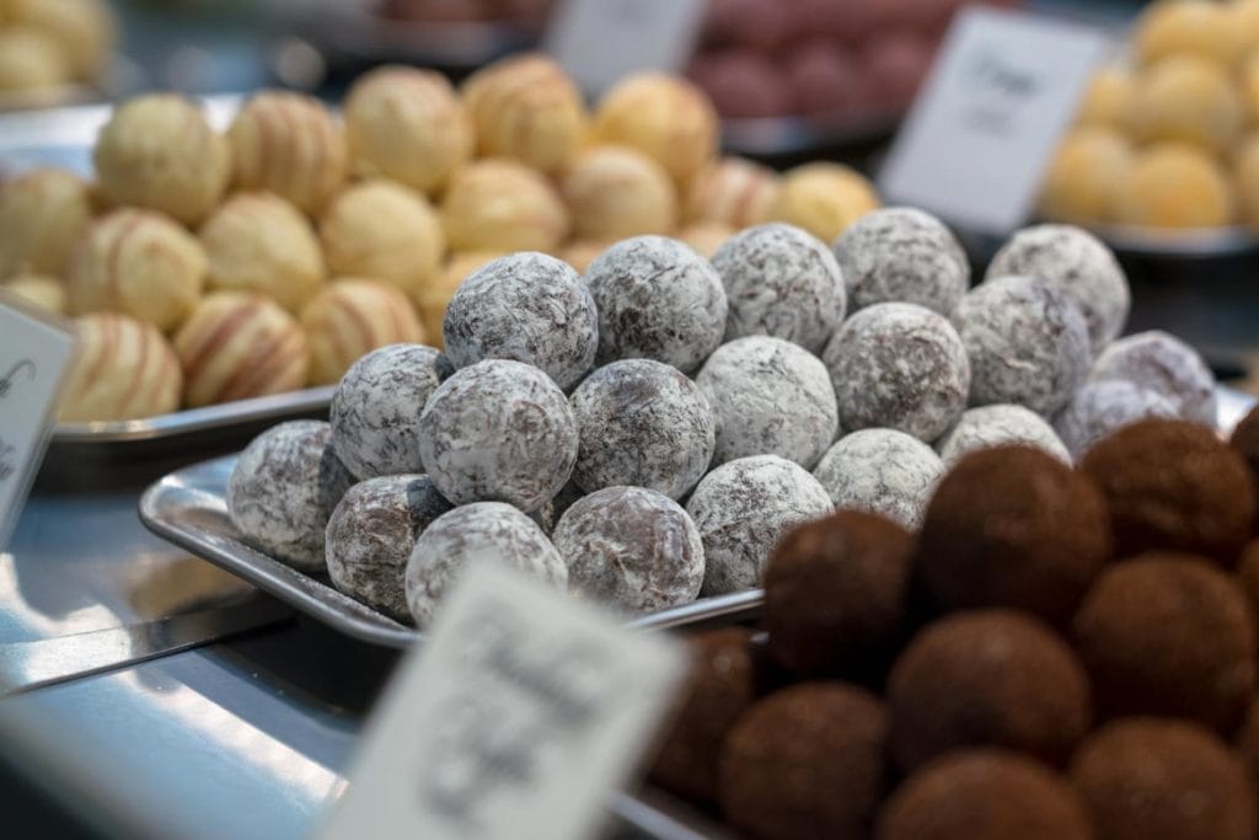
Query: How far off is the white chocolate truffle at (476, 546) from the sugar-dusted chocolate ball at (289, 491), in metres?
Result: approximately 0.060 metres
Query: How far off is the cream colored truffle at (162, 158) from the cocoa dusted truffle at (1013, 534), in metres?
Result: approximately 0.304 metres
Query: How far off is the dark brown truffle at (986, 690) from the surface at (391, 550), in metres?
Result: approximately 0.139 metres
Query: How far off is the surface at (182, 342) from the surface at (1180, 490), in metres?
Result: approximately 0.277 metres
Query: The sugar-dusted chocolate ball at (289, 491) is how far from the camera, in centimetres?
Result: approximately 46.8 centimetres
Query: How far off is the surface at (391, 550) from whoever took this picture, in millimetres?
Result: approximately 443 millimetres
